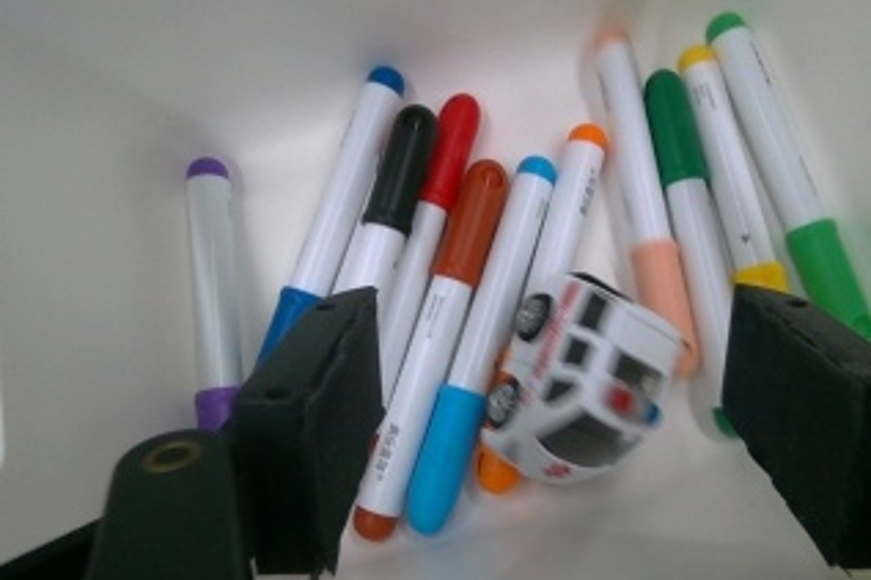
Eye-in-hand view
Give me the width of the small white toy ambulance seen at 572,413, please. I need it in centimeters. 5.0 centimeters
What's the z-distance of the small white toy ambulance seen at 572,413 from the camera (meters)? 0.175 meters
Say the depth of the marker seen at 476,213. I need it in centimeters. 20.9 centimeters
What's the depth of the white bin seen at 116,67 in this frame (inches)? 6.9 inches
